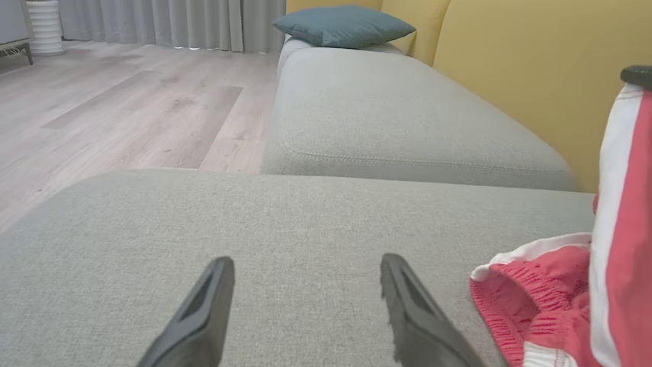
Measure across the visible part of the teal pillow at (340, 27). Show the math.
Physical size ≈ 61.9 cm
Opposite edges: (275, 27), (412, 27)
Apparent size = 412 - 275 = 137 px
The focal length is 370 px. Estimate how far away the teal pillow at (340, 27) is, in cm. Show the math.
Distance from the camera = focal length × physical size / apparent size = 370 × 61.9 / 137 = 167.2 cm
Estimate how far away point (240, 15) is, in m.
3.265
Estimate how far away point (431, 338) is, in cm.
7.5
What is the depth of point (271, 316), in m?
0.248
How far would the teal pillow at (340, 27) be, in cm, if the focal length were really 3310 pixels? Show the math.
Distance from the camera = focal length × physical size / apparent size = 3310 × 61.9 / 137 = 1495.5 cm
